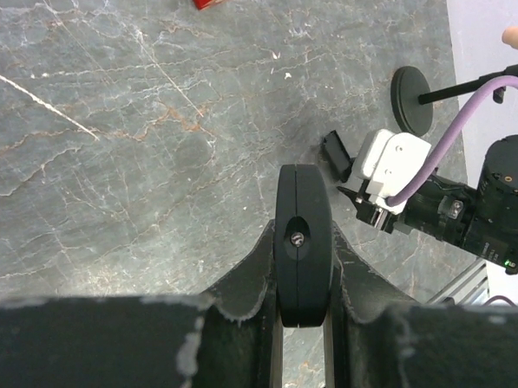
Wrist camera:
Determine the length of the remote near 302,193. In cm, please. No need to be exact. Somewhere around 4 cm.
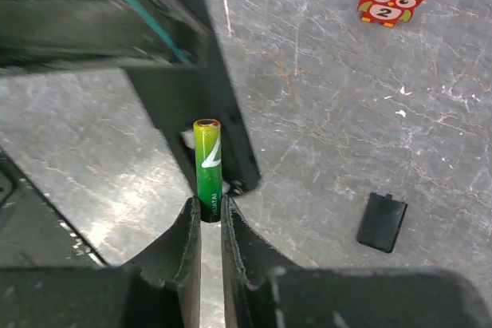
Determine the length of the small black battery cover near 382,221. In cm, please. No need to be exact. Somewhere around 6 cm.
